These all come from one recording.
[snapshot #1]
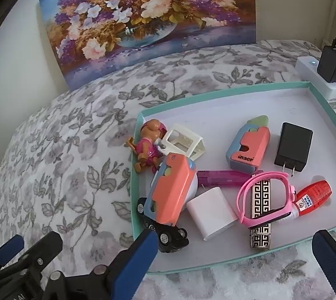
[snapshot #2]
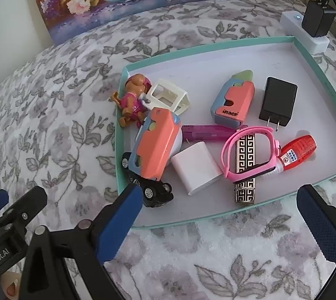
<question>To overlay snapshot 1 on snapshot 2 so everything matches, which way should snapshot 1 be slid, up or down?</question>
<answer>Up</answer>
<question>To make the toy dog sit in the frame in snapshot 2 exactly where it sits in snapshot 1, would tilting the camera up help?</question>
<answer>Yes</answer>
